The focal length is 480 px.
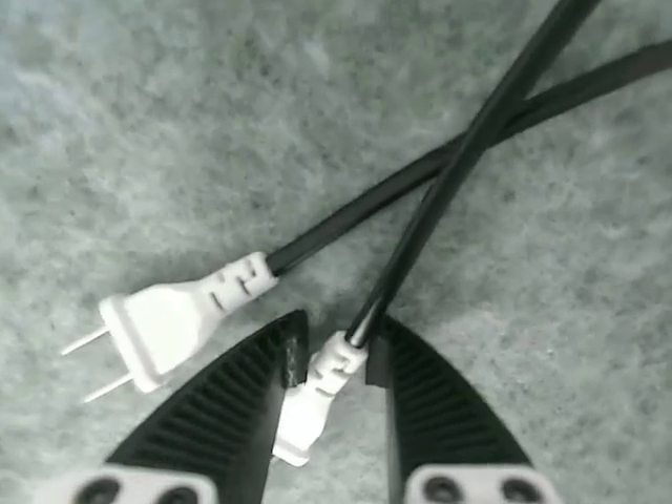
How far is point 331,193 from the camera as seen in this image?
109 mm

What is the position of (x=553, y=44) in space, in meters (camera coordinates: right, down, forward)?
(0.042, -0.038, 0.091)

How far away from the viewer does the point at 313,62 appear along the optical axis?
9.7 cm

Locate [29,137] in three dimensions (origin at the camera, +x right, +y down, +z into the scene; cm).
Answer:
(-6.7, -2.5, 10.7)

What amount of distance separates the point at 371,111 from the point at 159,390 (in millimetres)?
98

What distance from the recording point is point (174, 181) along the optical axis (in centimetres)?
11.0

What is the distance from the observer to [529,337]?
0.402 feet

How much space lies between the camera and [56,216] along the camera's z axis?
116mm

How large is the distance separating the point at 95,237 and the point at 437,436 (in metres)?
0.09

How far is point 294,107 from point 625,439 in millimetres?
129

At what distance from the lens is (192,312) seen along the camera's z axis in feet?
0.38

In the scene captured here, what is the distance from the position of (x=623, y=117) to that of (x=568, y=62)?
17 millimetres

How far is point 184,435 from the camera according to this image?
86mm

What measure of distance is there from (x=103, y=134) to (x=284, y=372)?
0.220 feet

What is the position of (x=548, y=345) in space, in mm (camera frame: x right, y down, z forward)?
(56, 25, 123)

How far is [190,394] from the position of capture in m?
0.10

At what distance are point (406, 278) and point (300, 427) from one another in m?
0.05

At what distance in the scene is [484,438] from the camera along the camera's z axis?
0.277 ft

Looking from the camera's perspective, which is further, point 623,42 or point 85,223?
point 85,223

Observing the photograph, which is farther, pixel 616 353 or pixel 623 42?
pixel 616 353
